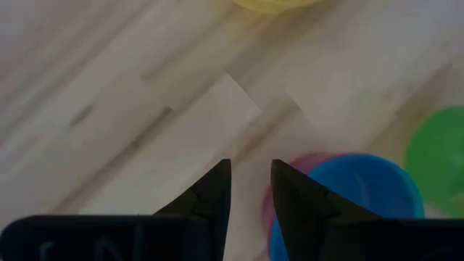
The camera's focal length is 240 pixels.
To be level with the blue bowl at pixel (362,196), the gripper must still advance 8.1 centimeters.
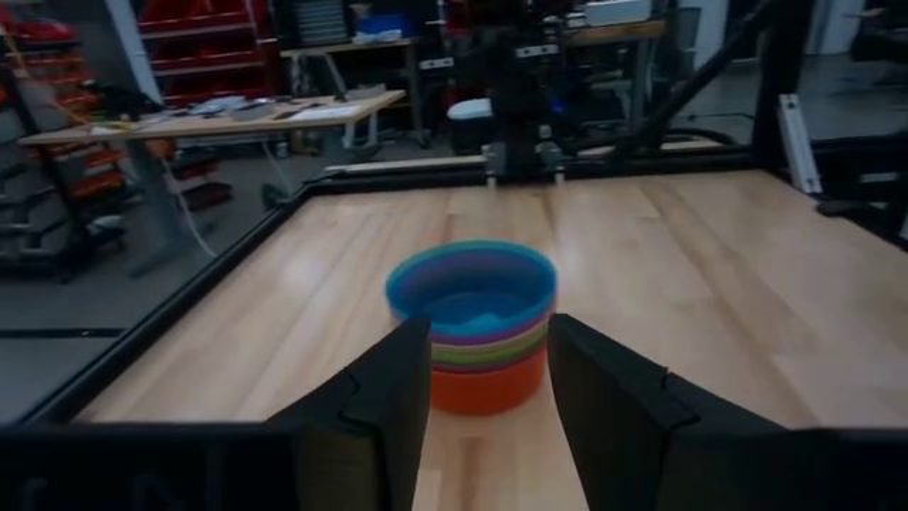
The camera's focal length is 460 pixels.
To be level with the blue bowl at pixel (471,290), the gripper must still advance 24.9 centimeters.
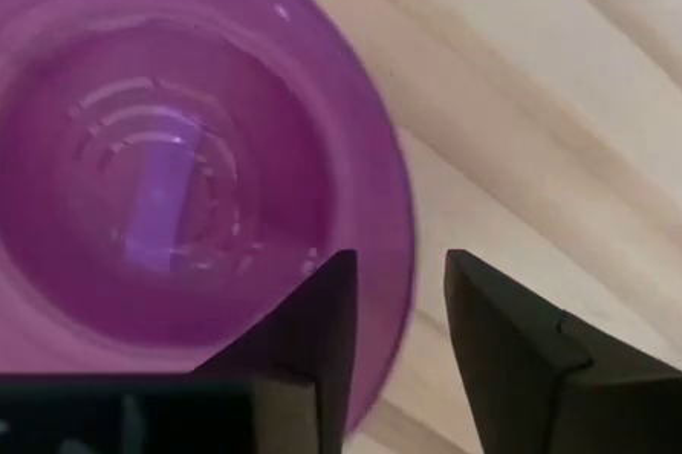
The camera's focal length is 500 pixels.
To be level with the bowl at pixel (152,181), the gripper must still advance 2.1 centimeters.
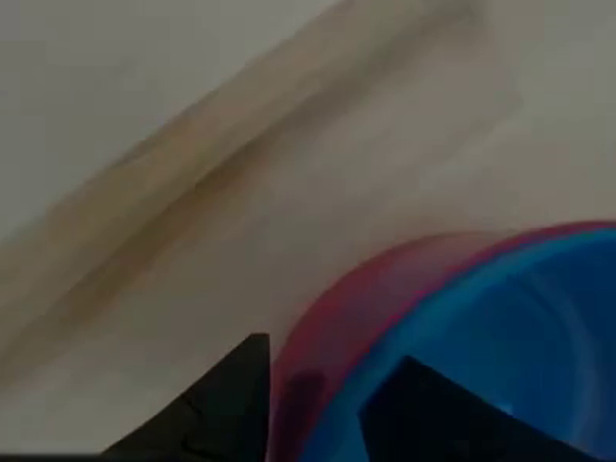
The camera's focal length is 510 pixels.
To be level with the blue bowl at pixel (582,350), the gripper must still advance 2.8 centimeters.
